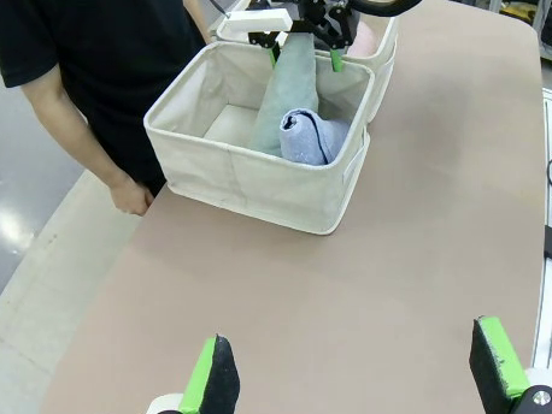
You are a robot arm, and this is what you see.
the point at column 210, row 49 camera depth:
67.6 centimetres.
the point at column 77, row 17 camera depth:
60.4 centimetres.
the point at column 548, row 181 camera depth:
80.0 centimetres.
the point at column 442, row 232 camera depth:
59.9 centimetres.
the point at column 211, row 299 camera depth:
57.0 centimetres.
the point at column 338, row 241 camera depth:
60.6 centimetres.
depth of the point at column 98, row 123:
79.1 centimetres.
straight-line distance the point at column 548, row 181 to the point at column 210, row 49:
72.4 centimetres.
